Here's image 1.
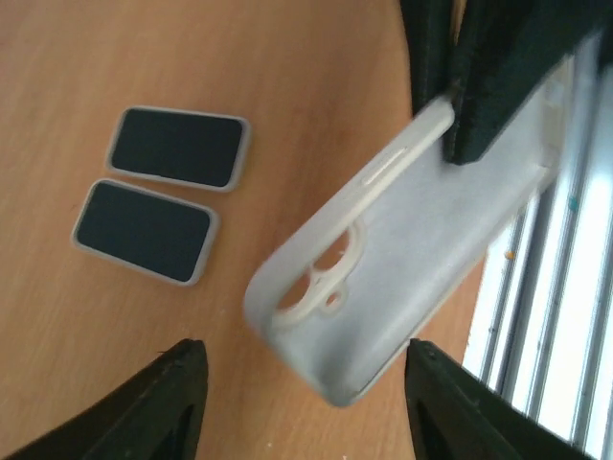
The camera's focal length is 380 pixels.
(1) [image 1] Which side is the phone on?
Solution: left
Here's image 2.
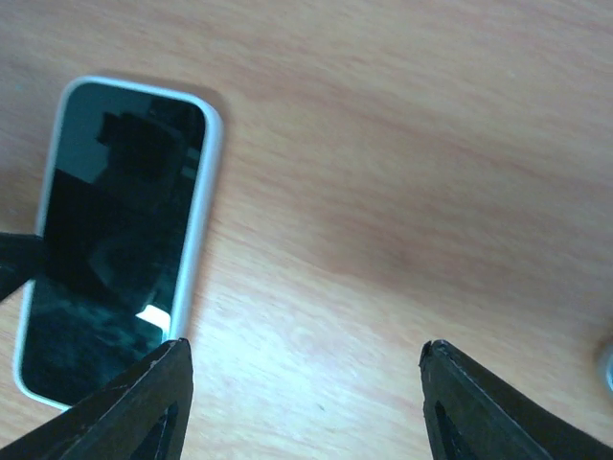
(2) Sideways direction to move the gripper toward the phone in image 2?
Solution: left
